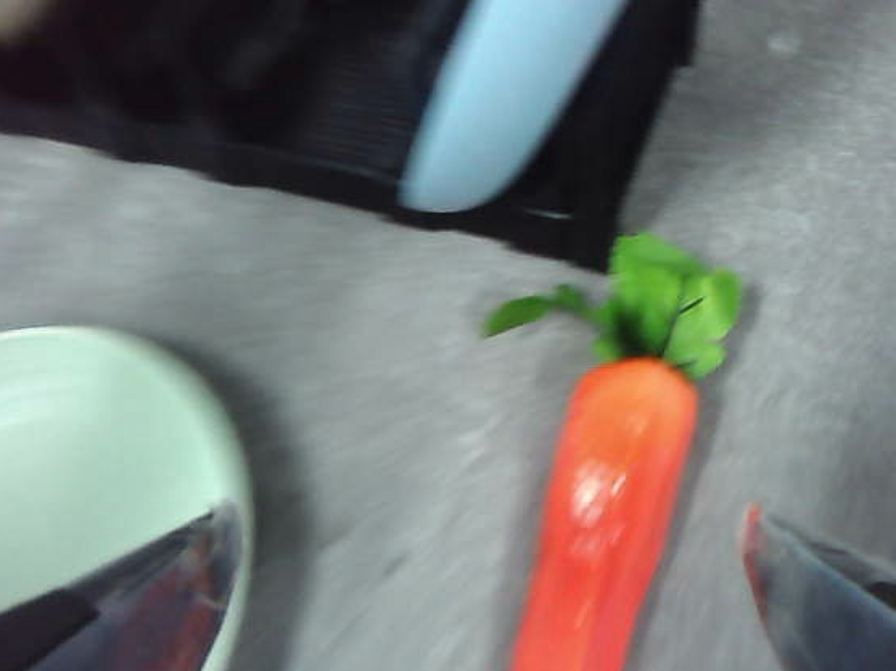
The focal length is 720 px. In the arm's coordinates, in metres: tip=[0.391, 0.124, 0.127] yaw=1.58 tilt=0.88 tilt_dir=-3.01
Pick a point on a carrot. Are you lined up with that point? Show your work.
Carrot: at (612, 533)
Going straight down, the gripper lands at: (535, 608)
Error right in the picture ≈ 0.022 m
Error up in the picture ≈ 0.018 m
Picture right, in the arm's axes = (cos(yaw), sin(yaw)) = (cos(1.58), sin(1.58)) = (-0.009, 1.000)
Picture up, in the arm's axes = (-sin(yaw), cos(yaw)) = (-1.000, -0.009)
Move = error right * picture right + error up * picture up = 0.022 * (-0.009, 1.000) + 0.018 * (-1.000, -0.009) = (-0.018, 0.022) m
Target = tip + move = (0.391, 0.124) + (-0.018, 0.022) = (0.373, 0.146) m
Distance to move = sqrt((-0.018)^2 + 0.022^2) = 0.028 m
Lined up (within 0.02 m)? 0.028 >= 0.02, so no
